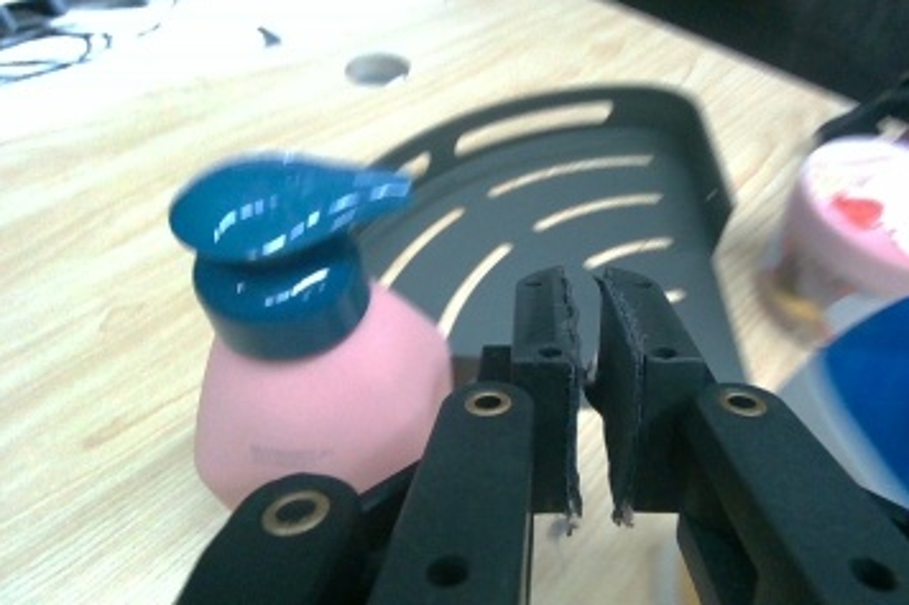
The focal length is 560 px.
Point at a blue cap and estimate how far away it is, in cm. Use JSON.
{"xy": [269, 210], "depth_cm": 11.2}
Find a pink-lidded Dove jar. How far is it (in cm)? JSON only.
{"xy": [902, 223], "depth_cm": 24.7}
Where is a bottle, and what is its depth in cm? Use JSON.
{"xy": [325, 386], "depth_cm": 14.0}
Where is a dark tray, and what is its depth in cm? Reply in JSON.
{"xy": [580, 149], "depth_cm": 38.1}
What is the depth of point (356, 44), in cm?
45.9
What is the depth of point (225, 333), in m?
0.13
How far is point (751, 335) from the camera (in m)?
0.29
